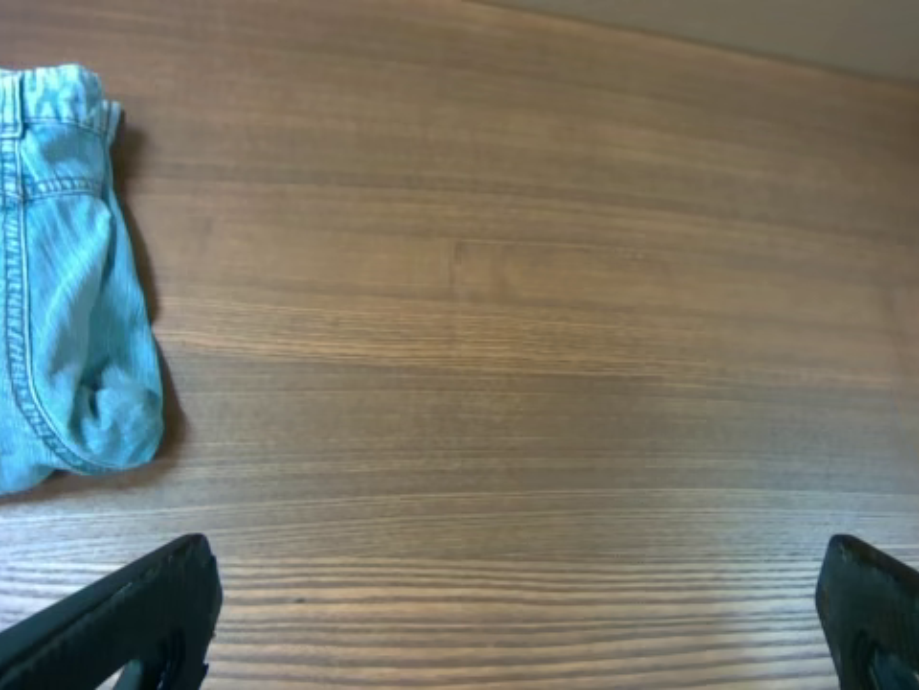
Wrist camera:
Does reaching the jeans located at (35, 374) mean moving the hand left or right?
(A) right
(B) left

B

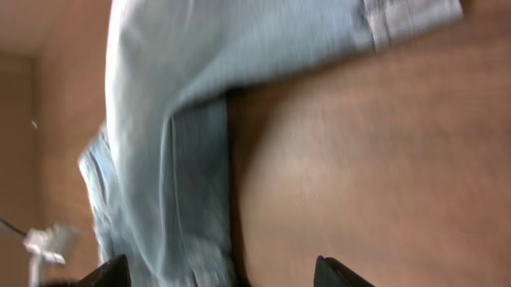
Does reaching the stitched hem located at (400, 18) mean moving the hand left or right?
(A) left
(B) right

B

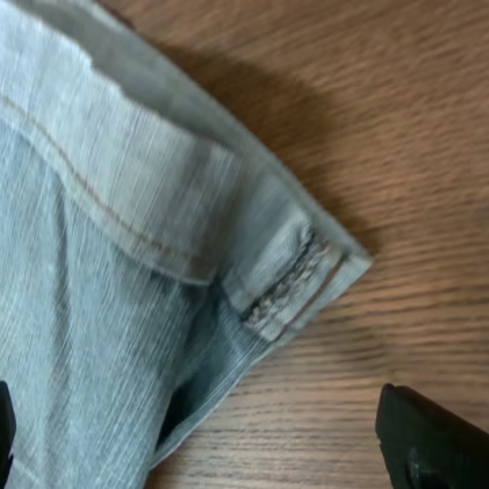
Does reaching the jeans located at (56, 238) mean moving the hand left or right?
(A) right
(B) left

B

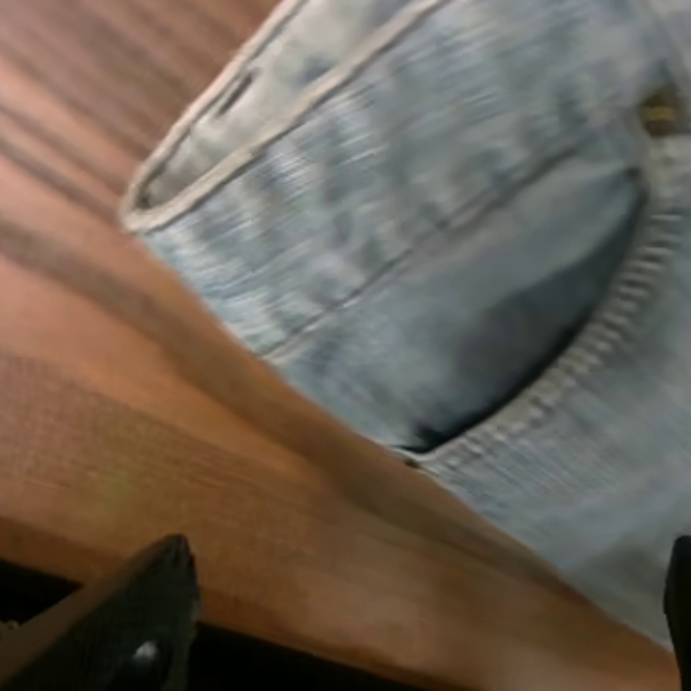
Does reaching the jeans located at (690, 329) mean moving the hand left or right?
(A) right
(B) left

A

